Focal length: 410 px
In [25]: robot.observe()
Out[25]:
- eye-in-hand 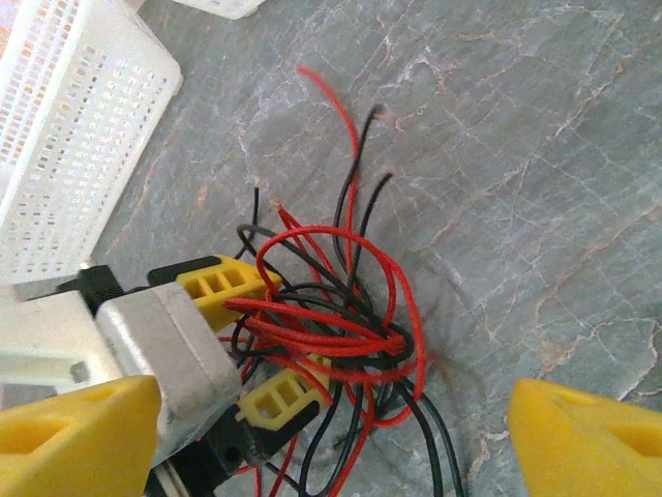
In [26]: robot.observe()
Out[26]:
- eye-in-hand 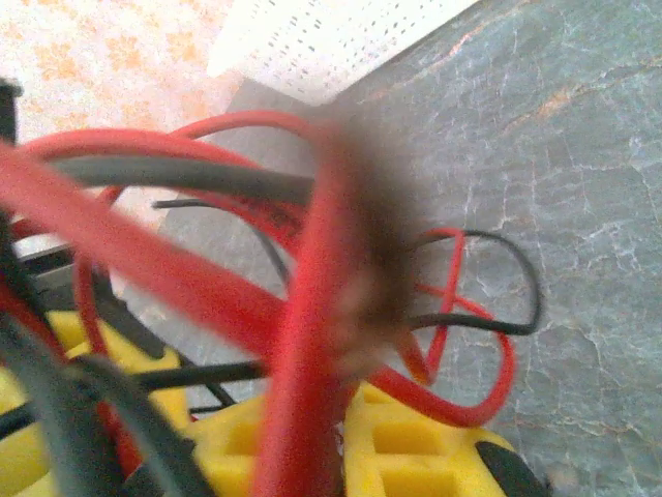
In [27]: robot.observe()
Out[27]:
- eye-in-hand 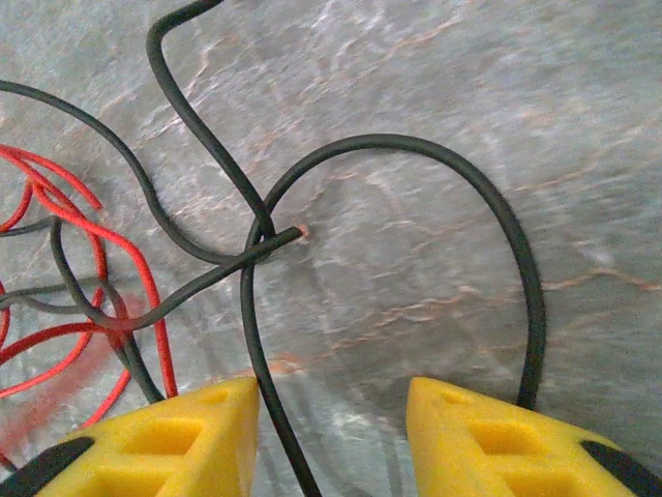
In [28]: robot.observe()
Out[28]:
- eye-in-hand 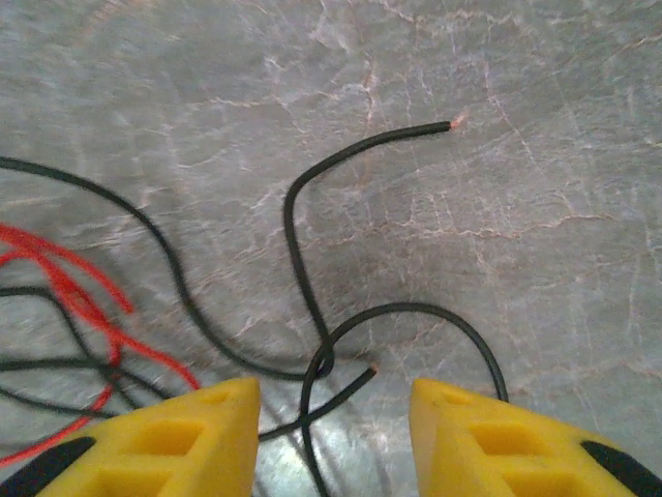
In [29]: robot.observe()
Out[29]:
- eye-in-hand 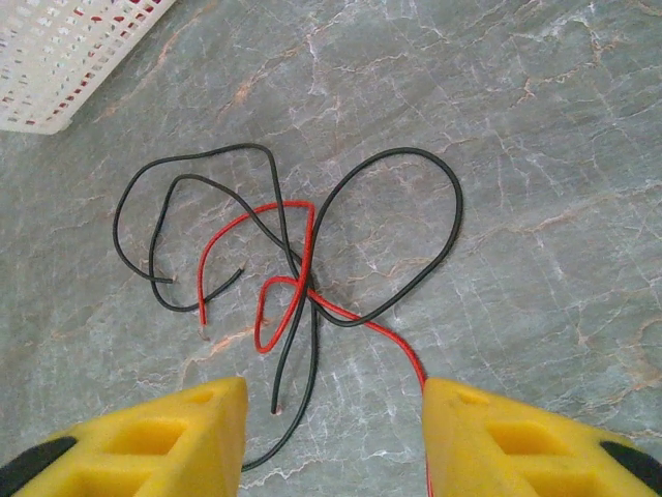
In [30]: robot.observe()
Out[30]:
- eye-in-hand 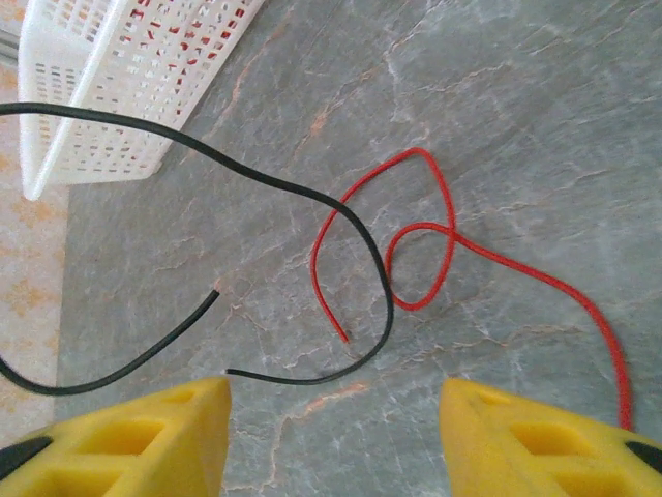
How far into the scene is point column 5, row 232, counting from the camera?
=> 24.7 in
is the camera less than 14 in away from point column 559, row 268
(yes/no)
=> yes
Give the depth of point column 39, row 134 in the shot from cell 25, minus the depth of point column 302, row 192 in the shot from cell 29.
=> 3.0 in
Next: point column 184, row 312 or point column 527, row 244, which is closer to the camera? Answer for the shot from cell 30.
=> point column 527, row 244
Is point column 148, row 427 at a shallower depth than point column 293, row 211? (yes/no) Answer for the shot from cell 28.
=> yes
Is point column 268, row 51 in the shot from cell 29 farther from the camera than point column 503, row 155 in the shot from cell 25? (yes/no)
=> yes
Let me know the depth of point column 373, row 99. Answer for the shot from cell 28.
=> 5.3 in
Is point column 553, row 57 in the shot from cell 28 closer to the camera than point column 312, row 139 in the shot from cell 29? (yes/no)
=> yes
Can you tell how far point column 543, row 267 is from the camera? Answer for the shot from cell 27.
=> 3.1 in
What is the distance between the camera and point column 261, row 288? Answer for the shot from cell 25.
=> 8.1 in
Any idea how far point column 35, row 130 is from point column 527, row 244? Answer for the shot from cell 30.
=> 18.0 in
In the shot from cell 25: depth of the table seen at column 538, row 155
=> 6.9 in
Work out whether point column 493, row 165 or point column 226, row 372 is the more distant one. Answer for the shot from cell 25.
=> point column 493, row 165
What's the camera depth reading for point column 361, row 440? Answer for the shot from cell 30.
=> 8.7 in
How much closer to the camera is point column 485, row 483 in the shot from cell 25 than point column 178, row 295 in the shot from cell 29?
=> 4.9 in
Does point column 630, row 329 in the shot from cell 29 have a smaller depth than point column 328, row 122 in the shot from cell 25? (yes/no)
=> yes
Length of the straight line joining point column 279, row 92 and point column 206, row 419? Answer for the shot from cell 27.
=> 3.2 in
